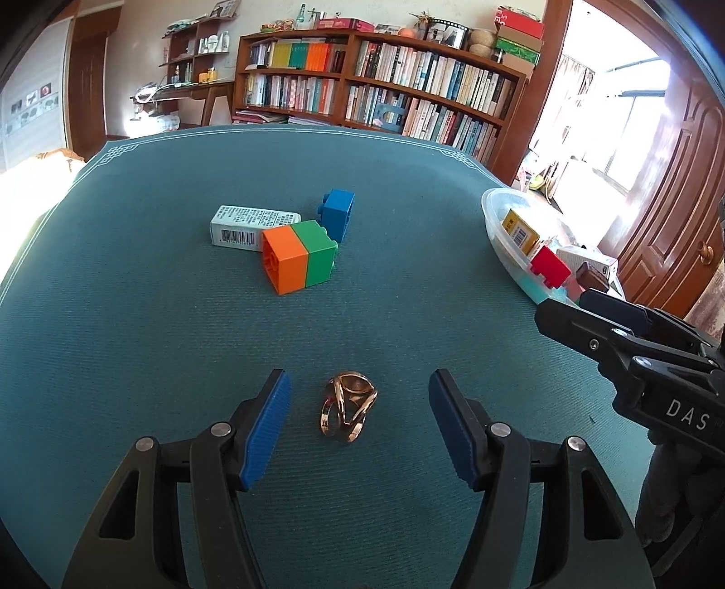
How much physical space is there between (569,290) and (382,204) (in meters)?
0.213

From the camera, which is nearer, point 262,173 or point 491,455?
point 491,455

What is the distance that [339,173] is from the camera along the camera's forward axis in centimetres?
30.7

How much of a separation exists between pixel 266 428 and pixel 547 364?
0.207 metres

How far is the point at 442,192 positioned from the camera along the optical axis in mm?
334

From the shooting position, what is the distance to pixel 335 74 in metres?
1.047

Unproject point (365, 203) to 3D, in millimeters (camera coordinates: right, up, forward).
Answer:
(8, 100, 270)

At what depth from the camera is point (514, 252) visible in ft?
0.675

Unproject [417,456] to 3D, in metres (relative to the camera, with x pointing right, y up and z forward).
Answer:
(0.031, -0.079, 0.126)

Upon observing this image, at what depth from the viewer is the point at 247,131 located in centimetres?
38.0

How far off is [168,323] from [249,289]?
5.9 cm

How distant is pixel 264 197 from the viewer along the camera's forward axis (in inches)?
9.65

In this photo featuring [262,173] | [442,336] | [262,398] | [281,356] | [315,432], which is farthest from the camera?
[262,173]

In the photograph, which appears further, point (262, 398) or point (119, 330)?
point (119, 330)

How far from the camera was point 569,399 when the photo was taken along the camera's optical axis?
0.535ft

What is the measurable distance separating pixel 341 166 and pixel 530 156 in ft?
9.667

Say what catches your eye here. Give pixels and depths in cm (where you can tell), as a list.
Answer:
- small white box (247, 227): 17.8 cm
- blue block (338, 213): 20.0 cm
- bowl (492, 204): 26.5 cm
- gold ring-shaped trinket (347, 412)
- orange-and-green block (299, 258): 16.0 cm

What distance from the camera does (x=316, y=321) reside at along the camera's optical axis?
16.8 centimetres
